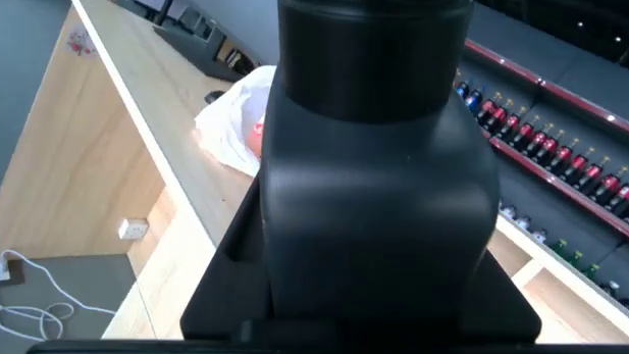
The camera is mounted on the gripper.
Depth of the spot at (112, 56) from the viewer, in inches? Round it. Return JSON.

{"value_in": 24}

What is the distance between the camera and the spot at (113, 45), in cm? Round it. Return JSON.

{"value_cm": 65}

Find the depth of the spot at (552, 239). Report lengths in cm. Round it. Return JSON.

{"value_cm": 182}

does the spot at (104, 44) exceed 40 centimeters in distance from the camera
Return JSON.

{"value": true}

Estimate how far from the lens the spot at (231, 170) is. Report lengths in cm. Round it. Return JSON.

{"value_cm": 52}

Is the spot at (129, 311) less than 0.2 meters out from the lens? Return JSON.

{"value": false}

